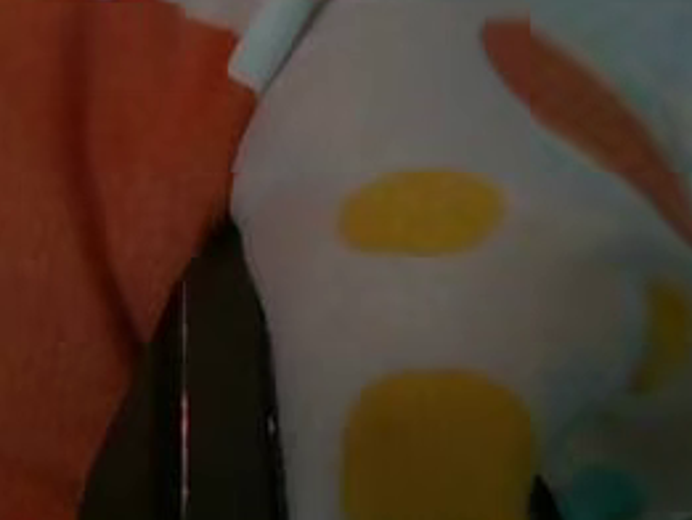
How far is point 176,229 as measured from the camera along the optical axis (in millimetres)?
97

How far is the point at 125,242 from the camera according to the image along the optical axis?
0.097 m

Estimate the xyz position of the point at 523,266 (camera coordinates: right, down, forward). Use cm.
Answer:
(1.1, 0.0, 7.2)

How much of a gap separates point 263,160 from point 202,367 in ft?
0.075

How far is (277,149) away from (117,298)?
22mm

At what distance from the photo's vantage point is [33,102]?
10.2 cm

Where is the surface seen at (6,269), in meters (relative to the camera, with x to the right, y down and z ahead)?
(-0.033, 0.001, 0.104)

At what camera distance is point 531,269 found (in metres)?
0.072

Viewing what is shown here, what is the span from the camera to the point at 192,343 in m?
0.083

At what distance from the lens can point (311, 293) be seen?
0.258 feet

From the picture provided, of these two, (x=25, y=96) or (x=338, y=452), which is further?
(x=25, y=96)

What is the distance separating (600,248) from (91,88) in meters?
0.052

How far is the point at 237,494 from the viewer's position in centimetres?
7.3

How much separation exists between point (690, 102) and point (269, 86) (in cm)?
34.7

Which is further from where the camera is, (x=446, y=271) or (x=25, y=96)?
(x=25, y=96)

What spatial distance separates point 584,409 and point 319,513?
0.021m

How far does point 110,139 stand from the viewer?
0.099m

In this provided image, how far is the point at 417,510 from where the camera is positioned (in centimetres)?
6.7

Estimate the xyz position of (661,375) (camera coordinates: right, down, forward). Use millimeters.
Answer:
(22, 8, 84)

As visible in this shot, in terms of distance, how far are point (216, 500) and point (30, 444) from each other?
0.111 ft
